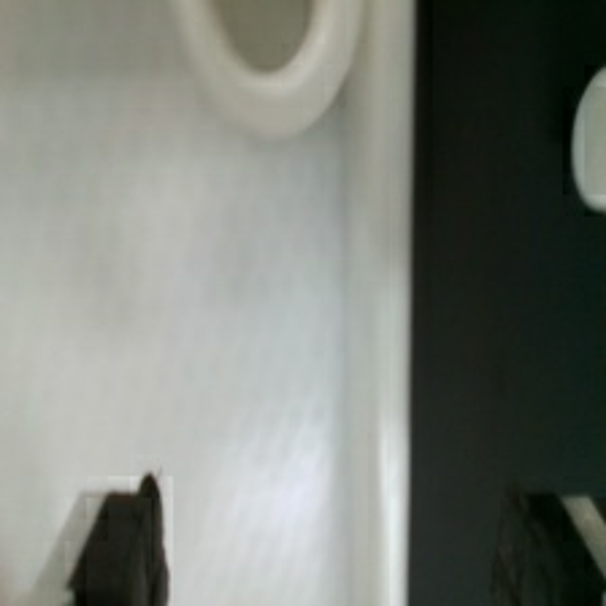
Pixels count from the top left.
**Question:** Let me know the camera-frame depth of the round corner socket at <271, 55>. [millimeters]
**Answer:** Approx. 101 millimeters.

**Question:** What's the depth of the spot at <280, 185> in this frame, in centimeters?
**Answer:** Approx. 10.6 centimeters.

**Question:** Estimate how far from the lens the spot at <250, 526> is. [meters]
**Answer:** Approx. 0.124 meters.

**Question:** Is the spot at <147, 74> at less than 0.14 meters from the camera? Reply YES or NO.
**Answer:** YES.

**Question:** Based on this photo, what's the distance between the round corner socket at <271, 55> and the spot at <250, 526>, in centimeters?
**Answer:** Approx. 7.4 centimeters.

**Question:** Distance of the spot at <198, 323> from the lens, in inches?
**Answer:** Approx. 4.3 inches.

